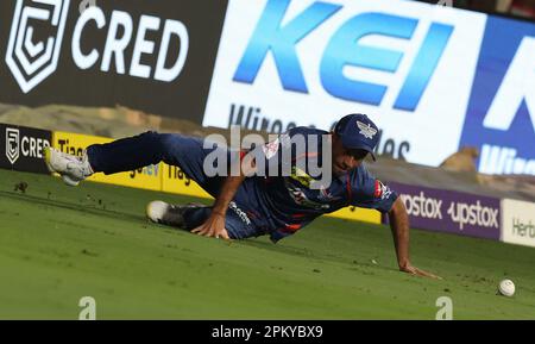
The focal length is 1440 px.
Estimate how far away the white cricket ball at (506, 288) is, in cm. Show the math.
Opposite edges: (506, 278), (506, 296)
Physical size: about 15.1 cm
Size in pixels = 296 - 278 = 18 px
Distance = focal length * physical size / size in pixels = 1440 * 15.1 / 18 = 1208.0 cm
